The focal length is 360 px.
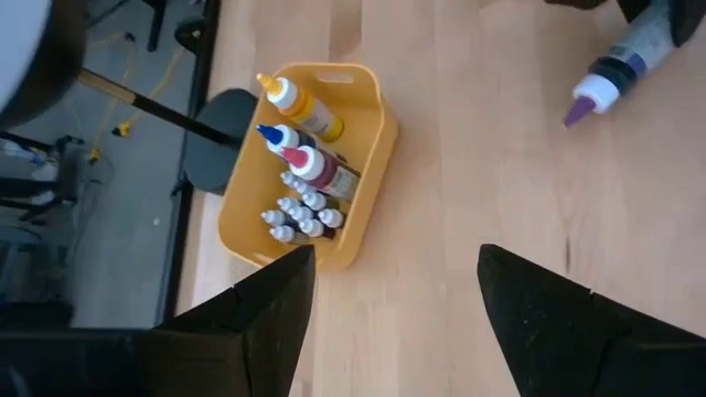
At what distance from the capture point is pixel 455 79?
35.9 centimetres

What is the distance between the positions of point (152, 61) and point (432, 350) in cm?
284.6

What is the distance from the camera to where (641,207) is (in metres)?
0.258

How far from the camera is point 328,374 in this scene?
1.161 feet

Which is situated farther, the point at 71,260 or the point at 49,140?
the point at 49,140

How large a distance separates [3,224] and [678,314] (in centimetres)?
343.8

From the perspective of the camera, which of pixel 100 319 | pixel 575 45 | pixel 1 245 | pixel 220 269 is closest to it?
pixel 575 45

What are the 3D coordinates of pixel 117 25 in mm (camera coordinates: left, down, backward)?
(1961, -1449, -2900)

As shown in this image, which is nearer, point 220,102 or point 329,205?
point 329,205

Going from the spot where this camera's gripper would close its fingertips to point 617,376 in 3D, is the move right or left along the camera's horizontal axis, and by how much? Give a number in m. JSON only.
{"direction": "right", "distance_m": 0.028}

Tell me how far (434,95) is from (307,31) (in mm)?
229

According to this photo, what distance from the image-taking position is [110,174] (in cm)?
237.0

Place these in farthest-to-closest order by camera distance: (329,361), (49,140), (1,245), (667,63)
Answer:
(49,140)
(1,245)
(329,361)
(667,63)

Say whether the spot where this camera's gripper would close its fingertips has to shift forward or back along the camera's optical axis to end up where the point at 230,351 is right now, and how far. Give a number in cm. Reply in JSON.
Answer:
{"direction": "back", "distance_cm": 5.7}

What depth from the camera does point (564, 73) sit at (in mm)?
307

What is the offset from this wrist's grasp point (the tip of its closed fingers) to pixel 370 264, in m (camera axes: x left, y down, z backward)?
(-0.004, 0.043, -0.249)

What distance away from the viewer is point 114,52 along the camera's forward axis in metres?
2.816

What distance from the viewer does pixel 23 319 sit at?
82.79 inches

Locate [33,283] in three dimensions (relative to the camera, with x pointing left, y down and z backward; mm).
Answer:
(2140, 541, -2344)

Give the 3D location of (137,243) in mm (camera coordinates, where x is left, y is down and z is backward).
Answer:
(1253, 233, -2028)

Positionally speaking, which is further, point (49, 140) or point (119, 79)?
point (49, 140)

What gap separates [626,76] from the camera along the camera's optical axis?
0.257 meters

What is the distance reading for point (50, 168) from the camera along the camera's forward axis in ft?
8.209

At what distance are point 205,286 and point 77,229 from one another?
259.8 cm

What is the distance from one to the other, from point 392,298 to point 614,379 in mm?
295

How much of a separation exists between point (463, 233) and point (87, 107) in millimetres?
3402

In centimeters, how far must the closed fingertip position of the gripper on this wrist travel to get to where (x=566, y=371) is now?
5.6
